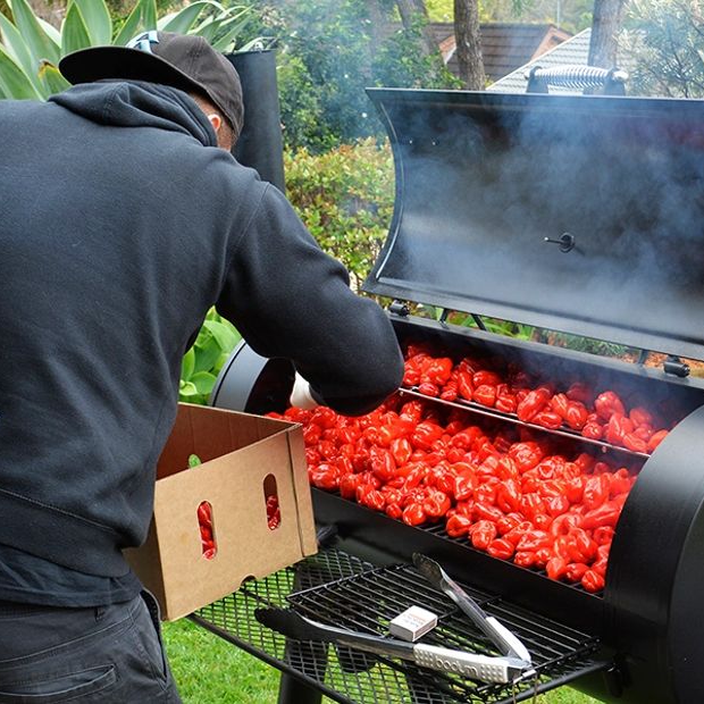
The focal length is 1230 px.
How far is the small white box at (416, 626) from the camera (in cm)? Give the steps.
Edges: (394, 637), (430, 611)
Real size ≈ 7.7 cm
Size in the image = √((430 − 394)² + (637 − 611)²) = 44 px
Distance = focal length × real size ÷ size in the image = 1230 × 7.7 ÷ 44 = 215.2 cm
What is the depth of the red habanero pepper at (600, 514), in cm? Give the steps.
Edges: (580, 518), (620, 513)
Real size ≈ 7.8 cm
Size in the image = √((620 − 580)² + (518 − 513)²) = 40 px
Distance = focal length × real size ÷ size in the image = 1230 × 7.8 ÷ 40 = 239.8 cm
